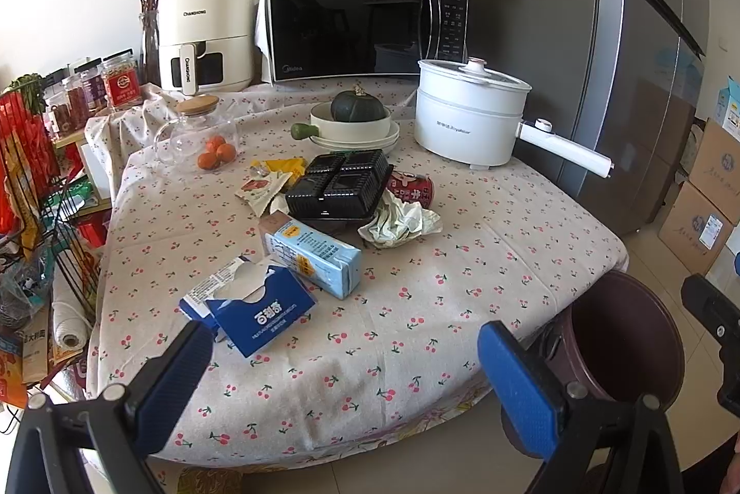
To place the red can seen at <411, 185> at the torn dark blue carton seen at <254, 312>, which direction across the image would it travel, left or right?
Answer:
left
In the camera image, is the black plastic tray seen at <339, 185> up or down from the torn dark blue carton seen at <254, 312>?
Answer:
up
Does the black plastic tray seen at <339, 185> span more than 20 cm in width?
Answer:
Nope
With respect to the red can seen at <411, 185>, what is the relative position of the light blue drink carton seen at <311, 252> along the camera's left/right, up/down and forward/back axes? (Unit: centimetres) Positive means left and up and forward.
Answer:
(12.1, -8.2, -9.3)
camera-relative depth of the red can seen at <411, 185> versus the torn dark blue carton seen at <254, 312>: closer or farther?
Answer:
farther
